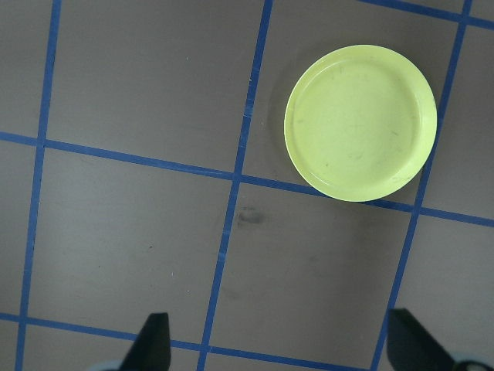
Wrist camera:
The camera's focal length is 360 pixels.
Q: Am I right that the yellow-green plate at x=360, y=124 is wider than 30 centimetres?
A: Nope
